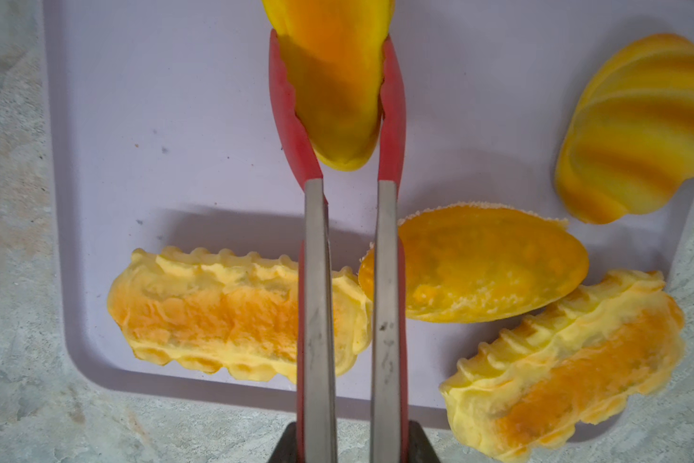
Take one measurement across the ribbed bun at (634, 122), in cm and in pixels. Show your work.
Real span ≈ 7.0 cm
Opposite edges: (597, 72), (680, 185)
Span in the image = sqrt((680 - 597)^2 + (185 - 72)^2) = 140 px
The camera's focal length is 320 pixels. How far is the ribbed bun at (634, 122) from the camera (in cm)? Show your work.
Distance from the camera = focal length * real span / span in the image = 320 * 7.0 / 140 = 16.0 cm
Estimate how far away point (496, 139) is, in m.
0.192
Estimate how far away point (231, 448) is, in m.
0.239
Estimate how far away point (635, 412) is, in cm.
23.4
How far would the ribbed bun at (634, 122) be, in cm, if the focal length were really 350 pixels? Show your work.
Distance from the camera = focal length * real span / span in the image = 350 * 7.0 / 140 = 17.5 cm
